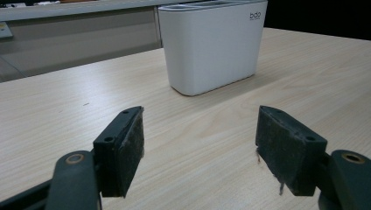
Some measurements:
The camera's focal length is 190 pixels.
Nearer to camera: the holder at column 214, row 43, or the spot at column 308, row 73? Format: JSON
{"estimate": "holder at column 214, row 43"}
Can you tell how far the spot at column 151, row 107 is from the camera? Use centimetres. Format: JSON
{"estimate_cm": 25.1}
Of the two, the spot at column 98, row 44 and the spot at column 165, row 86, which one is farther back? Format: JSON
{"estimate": "spot at column 98, row 44"}
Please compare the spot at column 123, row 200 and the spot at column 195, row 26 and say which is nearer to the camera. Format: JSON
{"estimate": "spot at column 123, row 200"}
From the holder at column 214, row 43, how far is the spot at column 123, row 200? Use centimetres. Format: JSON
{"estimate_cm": 19.7}
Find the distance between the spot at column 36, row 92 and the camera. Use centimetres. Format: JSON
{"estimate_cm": 31.4}
